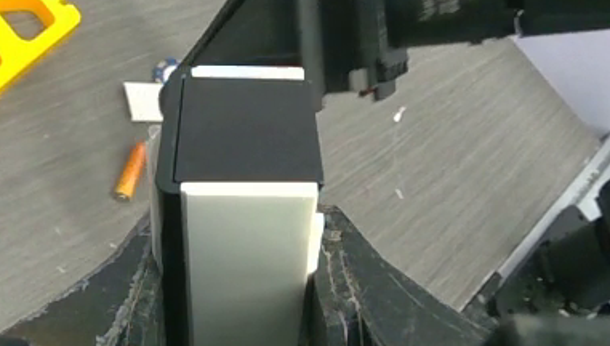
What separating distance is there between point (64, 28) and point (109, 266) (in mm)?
375

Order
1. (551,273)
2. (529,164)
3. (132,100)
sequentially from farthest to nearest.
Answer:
(529,164) → (551,273) → (132,100)

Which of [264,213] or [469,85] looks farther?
[469,85]

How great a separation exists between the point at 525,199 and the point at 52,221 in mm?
453

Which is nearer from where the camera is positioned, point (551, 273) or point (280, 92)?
point (280, 92)

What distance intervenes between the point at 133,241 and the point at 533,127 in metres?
0.693

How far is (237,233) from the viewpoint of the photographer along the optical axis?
95 mm

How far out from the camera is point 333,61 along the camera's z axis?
30.0 centimetres

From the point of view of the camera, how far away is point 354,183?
21.39 inches

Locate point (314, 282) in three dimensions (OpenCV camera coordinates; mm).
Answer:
(1, 16, 101)

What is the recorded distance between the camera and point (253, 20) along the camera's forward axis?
285mm

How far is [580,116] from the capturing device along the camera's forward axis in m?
0.860

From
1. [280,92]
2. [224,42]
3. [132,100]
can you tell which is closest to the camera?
[280,92]

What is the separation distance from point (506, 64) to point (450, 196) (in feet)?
0.841

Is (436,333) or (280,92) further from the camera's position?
(280,92)

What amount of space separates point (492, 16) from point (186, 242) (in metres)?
0.227

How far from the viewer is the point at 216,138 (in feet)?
0.316

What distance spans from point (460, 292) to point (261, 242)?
47.7cm

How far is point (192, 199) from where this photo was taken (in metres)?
0.090

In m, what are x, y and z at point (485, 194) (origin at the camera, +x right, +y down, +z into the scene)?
(0.161, 0.018, 0.635)

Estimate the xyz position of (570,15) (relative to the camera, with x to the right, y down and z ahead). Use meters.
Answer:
(0.108, -0.064, 0.283)

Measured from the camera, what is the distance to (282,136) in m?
0.098

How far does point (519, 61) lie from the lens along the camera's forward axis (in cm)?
81.0
